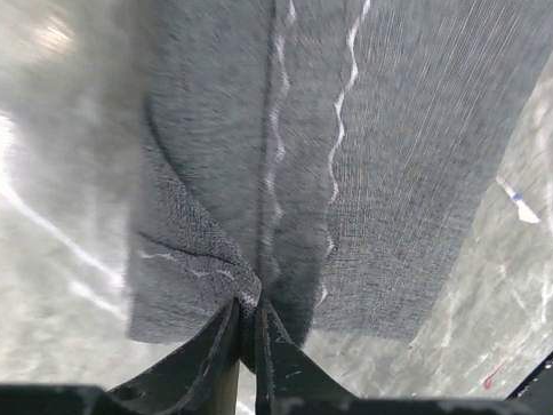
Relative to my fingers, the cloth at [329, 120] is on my right.
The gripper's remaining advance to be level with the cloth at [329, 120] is 7.6 cm.
